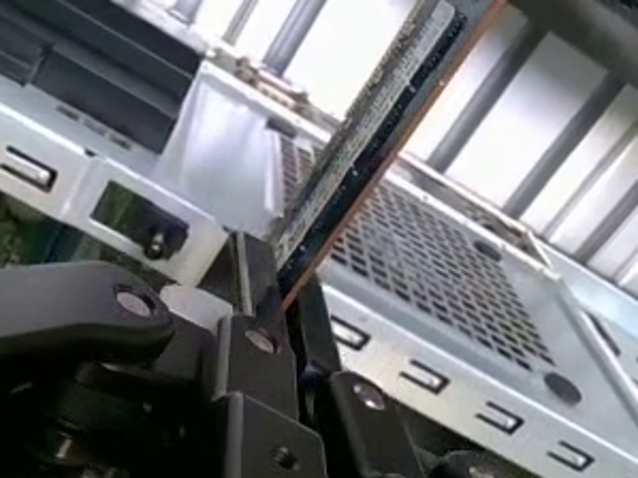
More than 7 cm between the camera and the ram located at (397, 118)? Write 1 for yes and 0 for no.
1

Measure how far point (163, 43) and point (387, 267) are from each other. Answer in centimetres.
7.7 cm

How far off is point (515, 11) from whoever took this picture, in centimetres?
33.2 cm

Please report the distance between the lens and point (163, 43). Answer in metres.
0.194 m

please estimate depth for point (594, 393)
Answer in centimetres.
23.4 cm

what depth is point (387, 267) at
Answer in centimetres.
21.8 cm

